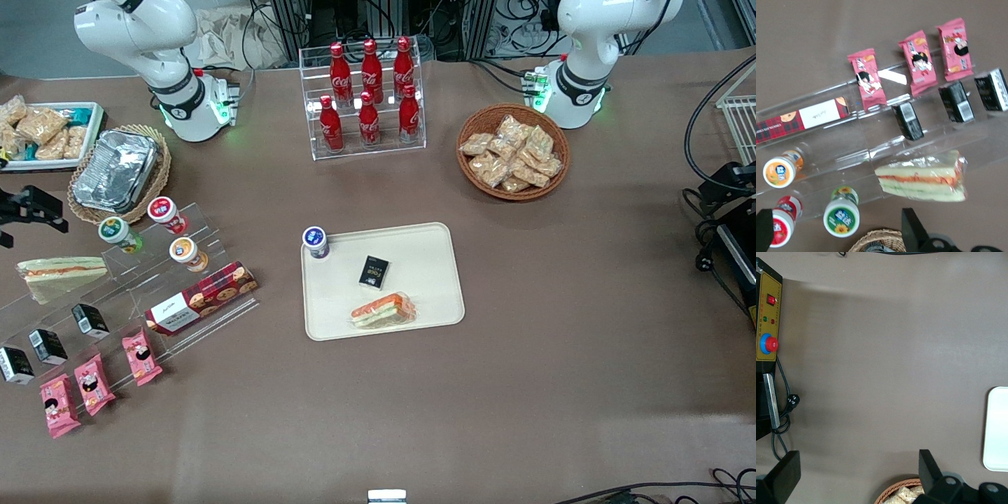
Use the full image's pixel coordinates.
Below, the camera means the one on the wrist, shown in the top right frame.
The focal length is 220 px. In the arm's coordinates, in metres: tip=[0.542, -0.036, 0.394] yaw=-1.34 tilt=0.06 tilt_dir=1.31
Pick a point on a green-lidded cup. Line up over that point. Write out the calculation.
Green-lidded cup: at (841, 211)
Spot straight below the gripper: (858, 139)
Offset right in the picture ~ -0.019 m
Offset up in the picture ~ -0.081 m
Picture right, in the arm's axes = (cos(yaw), sin(yaw)) = (cos(-1.34), sin(-1.34)) = (0.229, -0.973)
Picture up, in the arm's axes = (-sin(yaw), cos(yaw)) = (0.973, 0.229)
Move = offset right * picture right + offset up * picture up = -0.019 * (0.229, -0.973) + (-0.081) * (0.973, 0.229) = (-0.083, 0.000) m
New position = tip + move = (0.542, -0.036) + (-0.083, 0.000) = (0.459, -0.036) m
Length of the move = sqrt((-0.083)**2 + 0.000**2) = 0.083 m
Lined up to begin with (within 0.02 m)? 0.083 >= 0.02, so no
